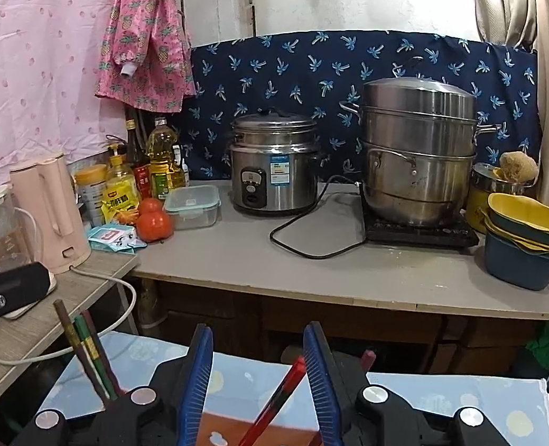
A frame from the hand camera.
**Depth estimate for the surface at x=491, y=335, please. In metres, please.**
0.630

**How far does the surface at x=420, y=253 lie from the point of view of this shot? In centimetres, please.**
68.3

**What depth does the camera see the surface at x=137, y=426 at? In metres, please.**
0.060

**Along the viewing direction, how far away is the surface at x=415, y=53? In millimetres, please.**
852

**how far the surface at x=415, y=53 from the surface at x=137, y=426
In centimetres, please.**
108.7

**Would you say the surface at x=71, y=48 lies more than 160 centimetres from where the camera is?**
Nope.

